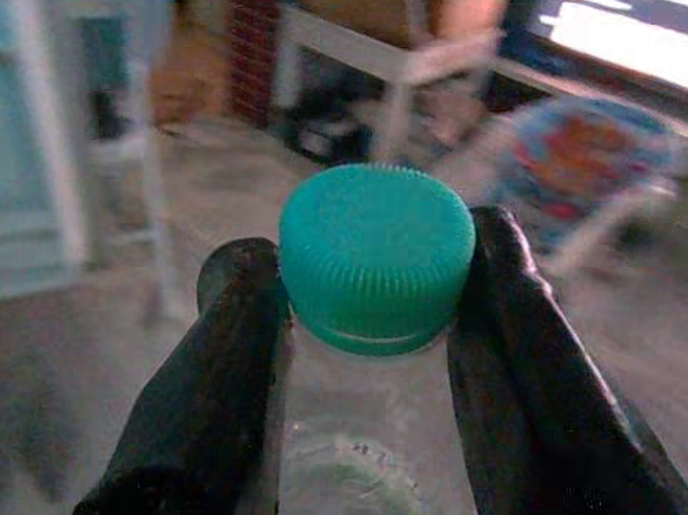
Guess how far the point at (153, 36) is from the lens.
About 90.4 cm.
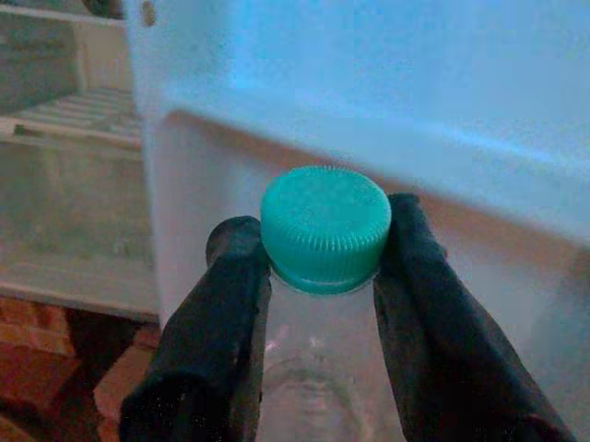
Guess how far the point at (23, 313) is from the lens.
About 63.8 cm.
